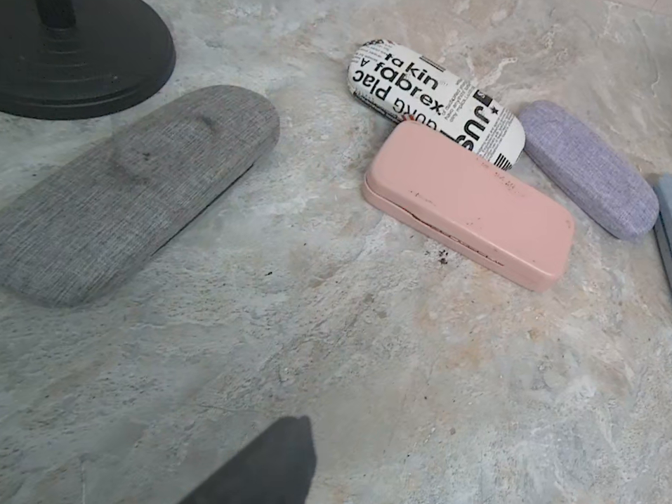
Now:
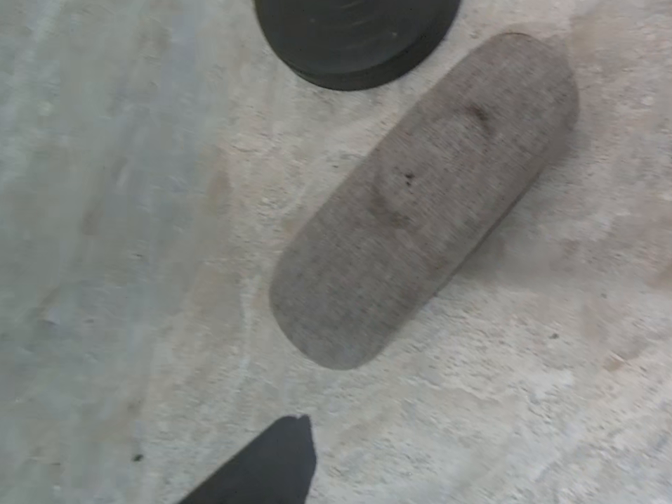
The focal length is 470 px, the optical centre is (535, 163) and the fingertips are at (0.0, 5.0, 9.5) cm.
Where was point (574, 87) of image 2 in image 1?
[276, 120]
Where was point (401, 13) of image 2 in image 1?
[121, 65]
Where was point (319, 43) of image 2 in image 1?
[27, 75]
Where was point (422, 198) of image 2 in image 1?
[160, 167]
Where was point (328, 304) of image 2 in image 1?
[62, 241]
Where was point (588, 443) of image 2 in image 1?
[301, 334]
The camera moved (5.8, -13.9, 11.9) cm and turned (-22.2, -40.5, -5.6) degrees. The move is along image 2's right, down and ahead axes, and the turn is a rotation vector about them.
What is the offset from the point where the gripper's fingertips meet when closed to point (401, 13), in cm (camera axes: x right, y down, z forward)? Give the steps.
Match in image 1: (121, 65)
Lens distortion: small
With the camera's turn undone = (121, 65) rotated by (22.2, 40.5, 5.6) degrees = (524, -121)
Disparity in y = -121 − 13 = -134 px
Pixels from centre = -121 − 163 = -284 px
Depth = (focal length × move down − pixels from centre × move ahead) ÷ disparity = (470 × (-13.9) − (-284) × 11.9) ÷ (-134) = (-6533 − (-3379.6)) ÷ (-134) = -3153.4 ÷ (-134) = 23.5 cm
Right of the camera ≈ -6.7 cm
Down from the camera ≈ -7.0 cm
Offset = (right, down, depth) − fingertips = (-6.7, -7.0, 23.5) − (0.0, 5.0, 9.5) = (-6.7, -12.0, 14.0) cm
Between the fingers? no
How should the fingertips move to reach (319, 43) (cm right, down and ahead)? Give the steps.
Match in image 1: (27, 75)
Lens distortion: small
With the camera's turn undone = (27, 75) rotated by (22.2, 40.5, 5.6) degrees = (470, -101)
Disparity in x = 470 − 319 = 151 px
Pixels from centre = 470 − 535 = -65 px
Depth = (focal length × move right − pixels from centre × move ahead) ÷ disparity = (470 × 5.8 − (-65) × 11.9) ÷ 151 = (2726 − (-773.5)) ÷ 151 = 3499.5 ÷ 151 = 23.2 cm
Right of the camera ≈ -10.6 cm
Down from the camera ≈ -5.6 cm
Offset = (right, down, depth) − fingertips = (-10.6, -5.6, 23.2) − (0.0, 5.0, 9.5) = (-10.6, -10.6, 13.7) cm
Between the fingers? no
